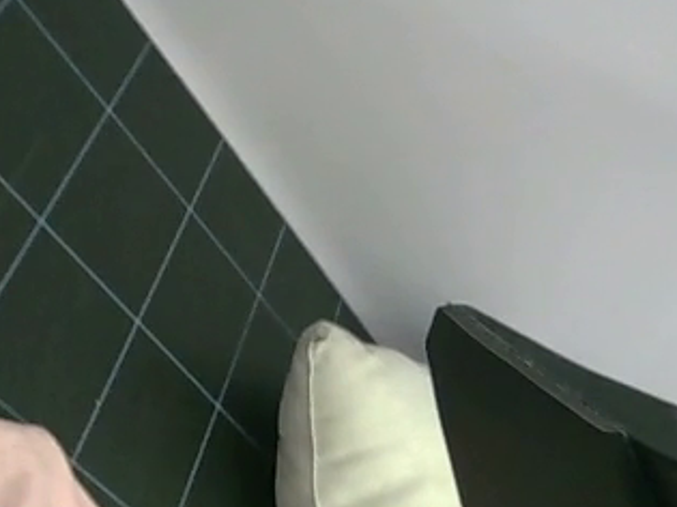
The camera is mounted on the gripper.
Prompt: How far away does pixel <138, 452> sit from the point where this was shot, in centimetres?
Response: 55.5

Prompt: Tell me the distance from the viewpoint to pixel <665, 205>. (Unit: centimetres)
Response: 68.3

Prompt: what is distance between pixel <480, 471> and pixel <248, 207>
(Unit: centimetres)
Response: 59.7

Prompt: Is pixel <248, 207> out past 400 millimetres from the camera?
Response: yes

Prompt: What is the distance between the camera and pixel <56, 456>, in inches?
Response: 17.5

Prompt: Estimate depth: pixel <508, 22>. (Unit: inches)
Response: 22.9

